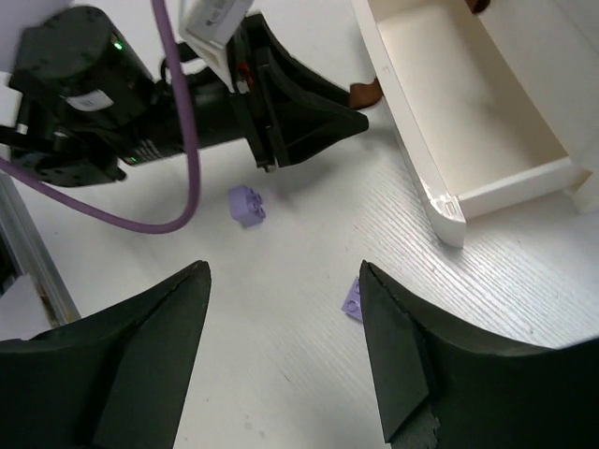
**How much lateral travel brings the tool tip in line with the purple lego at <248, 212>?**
Roughly 1.8 inches left.

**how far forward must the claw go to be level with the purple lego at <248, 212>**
Approximately 6.2 inches.

